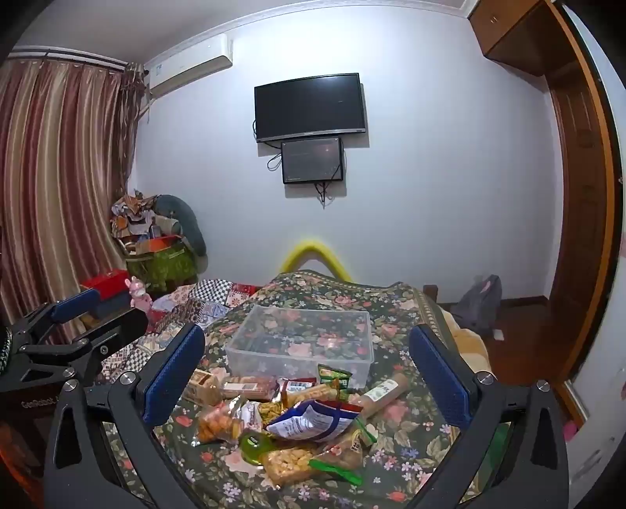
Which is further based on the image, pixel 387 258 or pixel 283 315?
pixel 387 258

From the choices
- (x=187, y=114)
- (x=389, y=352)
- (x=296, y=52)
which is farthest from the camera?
(x=187, y=114)

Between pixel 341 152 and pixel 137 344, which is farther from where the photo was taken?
pixel 341 152

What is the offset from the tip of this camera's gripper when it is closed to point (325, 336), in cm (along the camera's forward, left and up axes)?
(40.1, -4.4, -13.7)

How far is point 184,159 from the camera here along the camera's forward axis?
1.683 metres

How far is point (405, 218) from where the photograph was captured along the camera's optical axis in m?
1.491

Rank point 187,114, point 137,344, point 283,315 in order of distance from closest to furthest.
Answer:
point 283,315
point 137,344
point 187,114

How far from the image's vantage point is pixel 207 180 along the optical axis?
1693 millimetres

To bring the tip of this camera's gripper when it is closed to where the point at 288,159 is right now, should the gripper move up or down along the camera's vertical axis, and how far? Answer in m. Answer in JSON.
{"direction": "up", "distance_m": 0.680}

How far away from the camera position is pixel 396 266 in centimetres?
159.9

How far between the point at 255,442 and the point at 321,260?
146.8 centimetres

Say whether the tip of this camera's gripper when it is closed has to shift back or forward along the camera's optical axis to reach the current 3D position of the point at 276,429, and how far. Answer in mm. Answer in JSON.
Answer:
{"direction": "forward", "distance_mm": 119}

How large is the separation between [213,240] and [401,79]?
6.062ft

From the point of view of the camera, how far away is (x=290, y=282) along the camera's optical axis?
849mm

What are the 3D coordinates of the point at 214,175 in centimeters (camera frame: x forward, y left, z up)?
(167.1, 69.4, 64.3)

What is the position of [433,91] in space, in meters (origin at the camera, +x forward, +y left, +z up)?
(1.175, -0.864, 1.142)

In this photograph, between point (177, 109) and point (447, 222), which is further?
point (177, 109)

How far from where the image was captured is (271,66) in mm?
1340

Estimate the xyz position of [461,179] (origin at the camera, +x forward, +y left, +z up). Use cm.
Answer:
(132.1, -105.1, 53.8)

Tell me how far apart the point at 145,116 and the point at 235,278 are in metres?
1.832

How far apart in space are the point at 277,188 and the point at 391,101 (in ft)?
3.263

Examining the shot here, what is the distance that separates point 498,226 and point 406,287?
1234mm

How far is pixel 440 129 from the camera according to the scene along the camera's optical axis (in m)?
1.253

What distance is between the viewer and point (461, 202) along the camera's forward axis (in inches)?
53.75

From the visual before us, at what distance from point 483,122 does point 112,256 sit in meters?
2.932

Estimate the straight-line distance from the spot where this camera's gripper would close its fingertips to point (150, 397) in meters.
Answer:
0.089

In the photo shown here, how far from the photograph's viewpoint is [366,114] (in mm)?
1338
